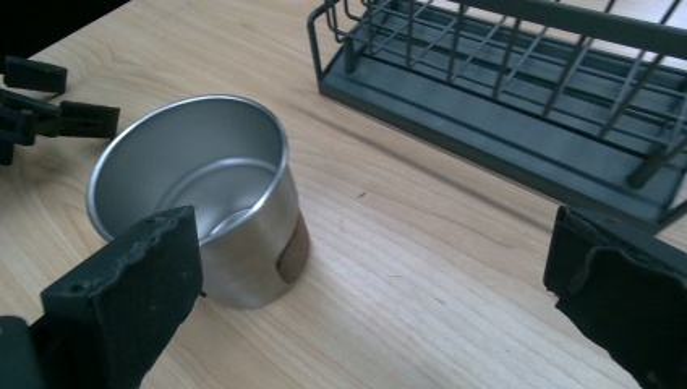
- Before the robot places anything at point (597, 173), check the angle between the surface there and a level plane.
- ~18 degrees
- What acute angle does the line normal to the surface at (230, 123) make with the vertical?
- ~84 degrees
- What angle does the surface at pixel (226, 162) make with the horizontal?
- ~81 degrees
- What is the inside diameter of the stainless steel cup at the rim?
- ~7.6 cm
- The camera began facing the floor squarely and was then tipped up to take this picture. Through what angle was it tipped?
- ~35 degrees
